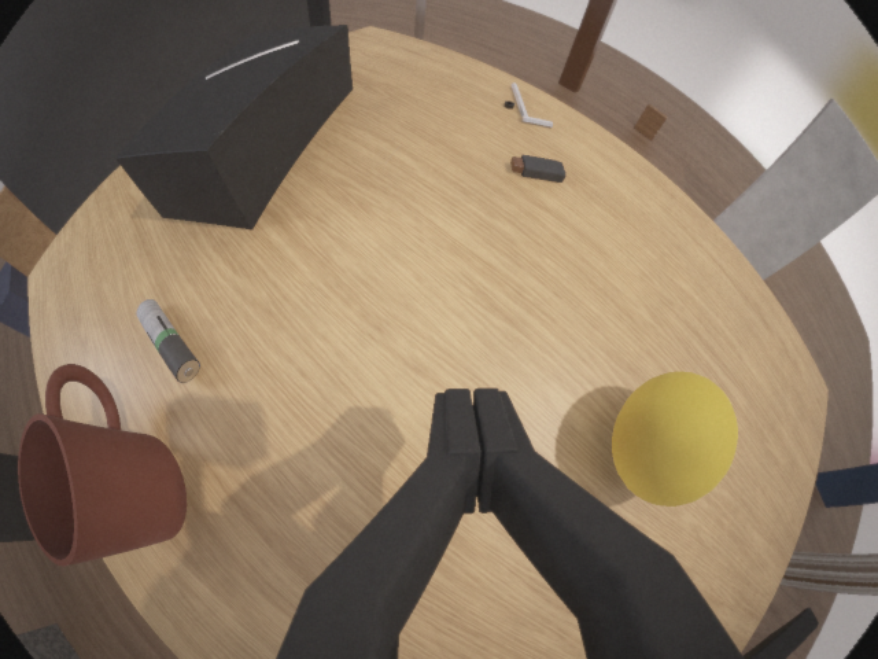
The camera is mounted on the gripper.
### In the wrist camera image, what side-to-side and up-down translation aligns the tool tip with the ball?
9.1 centimeters right and 1.9 centimeters down.

### With 16 centimeters more along my pointing direction, would I still be short of the box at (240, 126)? Reply YES or NO.
NO.

### Does the end effector need a leftward or rightward shift to align with the spot at (671, 383)?
Right.

### fingertips—the hex key distance?
29.4 centimeters.

### Going 9 centimeters along the direction the fingers point: short of the plug still? Reply YES or NO.
YES.

### If the end effector should aim straight at the battery, what in-plane move is needed?
16.9 centimeters left and 0.4 centimeters up.

### Move the jaws to point at the driver bit: how far each way?
15.5 centimeters left and 20.2 centimeters up.

